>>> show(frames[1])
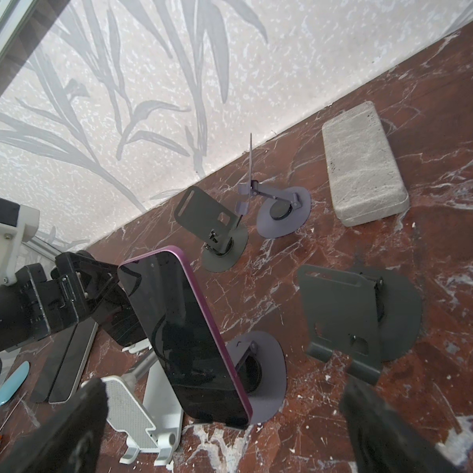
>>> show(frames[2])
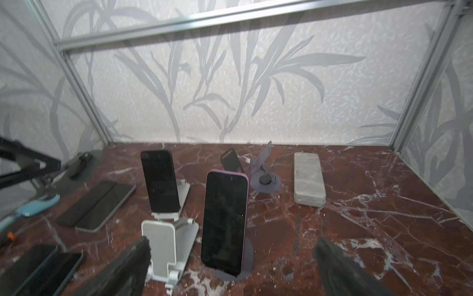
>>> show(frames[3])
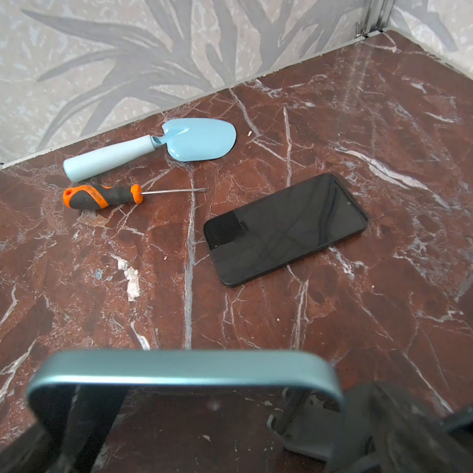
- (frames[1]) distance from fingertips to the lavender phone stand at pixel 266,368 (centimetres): 19.0
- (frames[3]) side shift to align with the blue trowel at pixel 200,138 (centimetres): 3.8 to the left
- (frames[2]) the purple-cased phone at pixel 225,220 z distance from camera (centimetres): 25.9
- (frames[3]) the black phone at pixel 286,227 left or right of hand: right
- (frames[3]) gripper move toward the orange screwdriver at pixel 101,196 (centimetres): 13.7 to the left, 0.2 up, 20.5 forward
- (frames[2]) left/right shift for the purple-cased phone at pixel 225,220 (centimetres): 1.1 to the left
